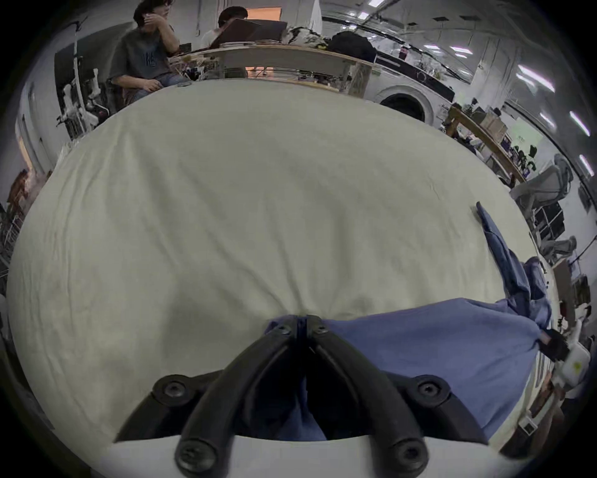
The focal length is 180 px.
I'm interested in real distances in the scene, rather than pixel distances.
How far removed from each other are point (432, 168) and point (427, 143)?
18.8 centimetres

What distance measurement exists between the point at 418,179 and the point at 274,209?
0.218 metres

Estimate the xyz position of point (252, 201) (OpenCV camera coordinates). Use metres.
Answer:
(-0.038, -0.031, 0.139)

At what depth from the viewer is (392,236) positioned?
0.469ft

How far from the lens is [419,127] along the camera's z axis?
18.56 inches

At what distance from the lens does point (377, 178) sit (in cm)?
18.7

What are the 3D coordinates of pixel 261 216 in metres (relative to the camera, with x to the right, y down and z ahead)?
(-0.029, -0.018, 0.132)

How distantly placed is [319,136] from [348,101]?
0.376m

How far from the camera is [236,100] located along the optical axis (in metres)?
0.297

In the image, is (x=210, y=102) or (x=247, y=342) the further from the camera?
(x=210, y=102)

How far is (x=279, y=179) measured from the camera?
0.158 metres

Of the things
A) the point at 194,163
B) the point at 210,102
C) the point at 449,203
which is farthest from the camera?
the point at 210,102

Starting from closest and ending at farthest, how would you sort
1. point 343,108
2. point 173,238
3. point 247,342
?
point 247,342 < point 173,238 < point 343,108

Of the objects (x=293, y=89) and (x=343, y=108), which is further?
(x=293, y=89)

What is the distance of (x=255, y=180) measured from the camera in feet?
0.501

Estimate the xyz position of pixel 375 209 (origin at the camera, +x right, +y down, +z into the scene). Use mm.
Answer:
(72, -28, 156)

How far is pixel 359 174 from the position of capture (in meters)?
0.184

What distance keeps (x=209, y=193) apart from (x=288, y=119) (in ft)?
0.659

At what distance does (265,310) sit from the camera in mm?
99

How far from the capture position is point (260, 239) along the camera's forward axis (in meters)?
0.122

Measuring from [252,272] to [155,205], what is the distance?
112 mm

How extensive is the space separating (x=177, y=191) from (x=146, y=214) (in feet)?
0.117
